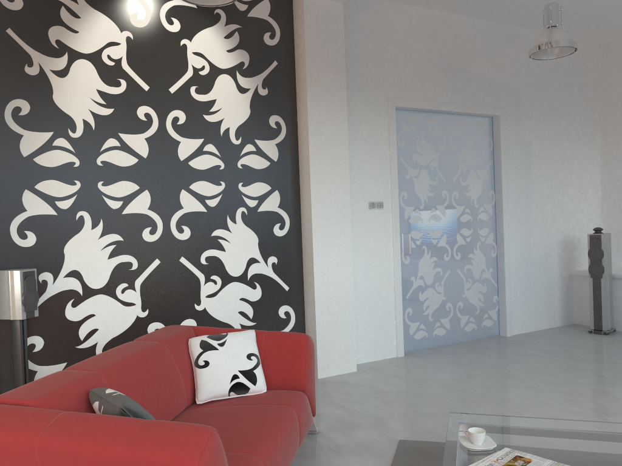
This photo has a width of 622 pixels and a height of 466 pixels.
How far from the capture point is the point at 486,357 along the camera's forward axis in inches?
204

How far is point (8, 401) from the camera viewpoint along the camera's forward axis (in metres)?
1.99

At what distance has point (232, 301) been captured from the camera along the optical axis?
4.51 metres

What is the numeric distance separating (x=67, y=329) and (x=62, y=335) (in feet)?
0.18

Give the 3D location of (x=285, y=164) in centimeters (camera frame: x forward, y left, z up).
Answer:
(475, 22, 60)

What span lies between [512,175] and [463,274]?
4.24ft

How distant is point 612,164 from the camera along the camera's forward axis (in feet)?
22.0

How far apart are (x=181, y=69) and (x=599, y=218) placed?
5.44 metres

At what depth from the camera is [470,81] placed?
19.0 ft

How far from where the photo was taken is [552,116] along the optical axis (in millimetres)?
6414

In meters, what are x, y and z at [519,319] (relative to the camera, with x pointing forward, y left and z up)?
(6.14, -2.38, -0.99)

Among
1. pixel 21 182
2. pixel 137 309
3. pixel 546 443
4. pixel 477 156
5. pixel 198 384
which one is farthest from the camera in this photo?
pixel 477 156

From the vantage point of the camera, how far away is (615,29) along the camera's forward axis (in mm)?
6350

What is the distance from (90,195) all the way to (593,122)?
5.98 m

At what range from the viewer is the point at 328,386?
4.44 metres

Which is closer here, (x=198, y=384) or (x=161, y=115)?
(x=198, y=384)

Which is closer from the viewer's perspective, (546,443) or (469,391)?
(546,443)

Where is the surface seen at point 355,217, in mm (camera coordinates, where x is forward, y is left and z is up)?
(5089, -422, 146)

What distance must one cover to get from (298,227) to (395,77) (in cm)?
184

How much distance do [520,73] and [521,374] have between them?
3474mm

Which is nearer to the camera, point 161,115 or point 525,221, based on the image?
point 161,115

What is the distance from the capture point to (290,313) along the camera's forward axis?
476 centimetres

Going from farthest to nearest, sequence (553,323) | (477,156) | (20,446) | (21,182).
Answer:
(553,323) → (477,156) → (21,182) → (20,446)
